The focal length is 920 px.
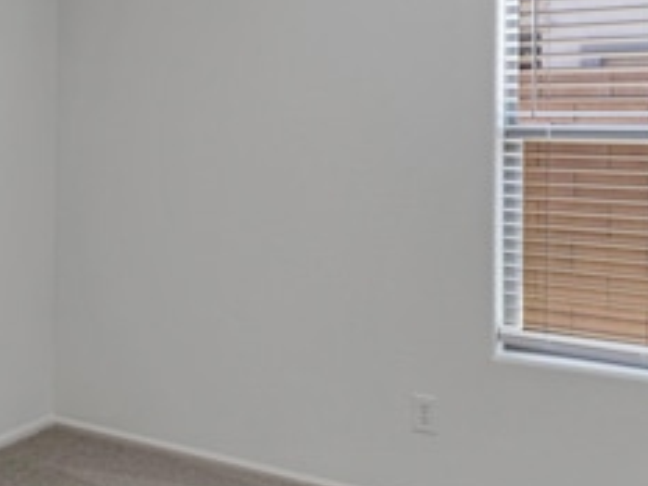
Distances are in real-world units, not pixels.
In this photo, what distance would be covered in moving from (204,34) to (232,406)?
1530 mm

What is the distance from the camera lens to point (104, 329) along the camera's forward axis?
407 centimetres

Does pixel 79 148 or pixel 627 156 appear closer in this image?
pixel 627 156

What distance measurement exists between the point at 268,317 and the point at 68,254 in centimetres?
103

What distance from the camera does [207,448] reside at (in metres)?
3.90

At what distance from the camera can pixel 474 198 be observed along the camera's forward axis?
3358 millimetres

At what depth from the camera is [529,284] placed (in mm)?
3417

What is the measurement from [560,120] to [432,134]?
0.42 metres

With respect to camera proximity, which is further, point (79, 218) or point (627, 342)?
point (79, 218)

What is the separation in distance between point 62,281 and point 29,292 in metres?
0.18

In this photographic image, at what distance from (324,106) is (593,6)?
98cm

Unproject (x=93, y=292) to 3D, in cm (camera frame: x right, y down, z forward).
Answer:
(-104, 23, 407)

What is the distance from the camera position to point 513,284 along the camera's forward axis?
343 cm

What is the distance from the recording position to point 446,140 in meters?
3.37

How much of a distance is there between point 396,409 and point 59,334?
5.22 ft

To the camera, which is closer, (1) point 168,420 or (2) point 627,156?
(2) point 627,156

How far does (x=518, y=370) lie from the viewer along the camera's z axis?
11.0ft

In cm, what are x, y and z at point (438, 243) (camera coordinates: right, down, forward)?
(38, -1, 343)

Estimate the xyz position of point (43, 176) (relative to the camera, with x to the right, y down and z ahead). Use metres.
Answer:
(-1.27, -0.30, 4.04)

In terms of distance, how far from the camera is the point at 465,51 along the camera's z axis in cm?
331

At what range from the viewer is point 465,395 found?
11.3ft
